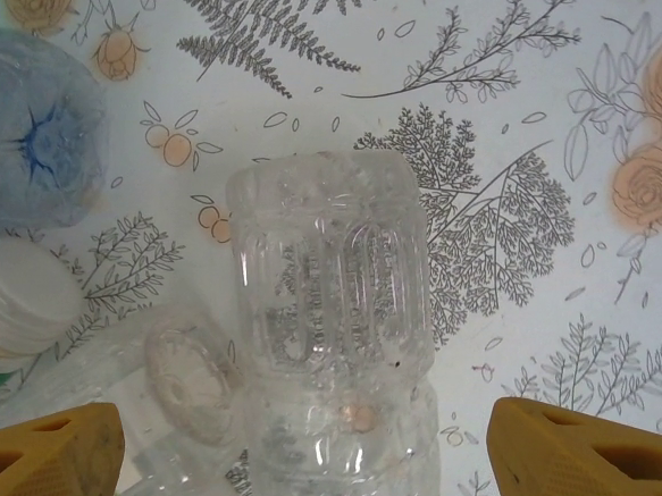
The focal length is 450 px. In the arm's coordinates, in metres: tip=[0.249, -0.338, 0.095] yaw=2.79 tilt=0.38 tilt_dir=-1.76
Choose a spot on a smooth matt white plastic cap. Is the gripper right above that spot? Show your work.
Smooth matt white plastic cap: pixel (14, 299)
Going straight down, the gripper lands at: (319, 327)
Error right in the image ≈ -0.097 m
Error up in the image ≈ 0.020 m
Image right, in the arm's axes = (cos(yaw), sin(yaw)) = (cos(2.79), sin(2.79)) = (-0.939, 0.344)
Image up, in the arm's axes = (-sin(yaw), cos(yaw)) = (-0.344, -0.939)
Move = error right * image right + error up * image up = -0.097 * (-0.939, 0.344) + 0.020 * (-0.344, -0.939) = (0.084, -0.052) m
Goal = tip + move = (0.249, -0.338) + (0.084, -0.052) = (0.333, -0.390) m
Distance to move = sqrt(0.084^2 + (-0.052)^2) = 0.099 m
Lined up (within 0.02 m)? 0.099 >= 0.02, so no
